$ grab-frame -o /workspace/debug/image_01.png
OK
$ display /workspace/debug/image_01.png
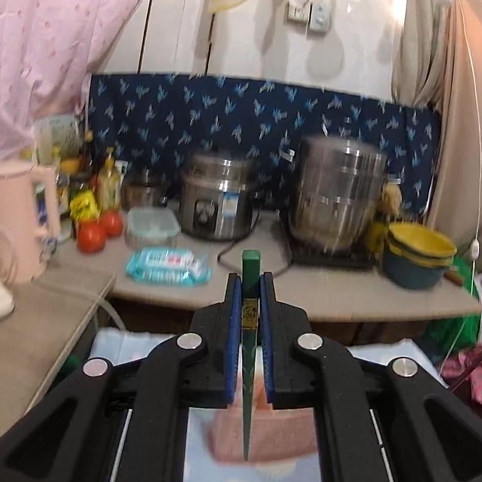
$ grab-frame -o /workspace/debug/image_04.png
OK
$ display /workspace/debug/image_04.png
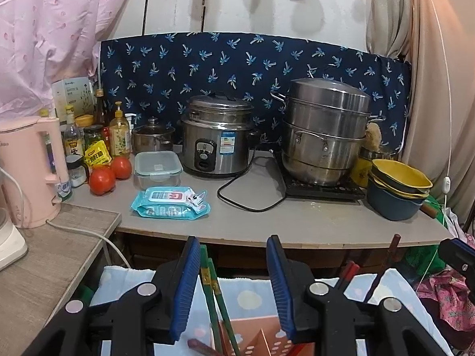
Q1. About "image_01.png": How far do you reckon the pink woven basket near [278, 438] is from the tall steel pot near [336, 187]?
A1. I get 65.3cm.

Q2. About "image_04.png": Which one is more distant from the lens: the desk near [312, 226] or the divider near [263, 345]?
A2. The desk is deeper.

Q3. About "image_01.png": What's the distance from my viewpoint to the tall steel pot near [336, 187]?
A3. 82.1cm, roughly.

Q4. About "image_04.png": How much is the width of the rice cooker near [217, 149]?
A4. Something like 22.6cm.

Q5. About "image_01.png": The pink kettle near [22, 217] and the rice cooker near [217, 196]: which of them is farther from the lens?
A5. Looks like the rice cooker.

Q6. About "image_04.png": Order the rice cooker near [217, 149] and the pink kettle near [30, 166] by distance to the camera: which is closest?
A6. I'd say the pink kettle.

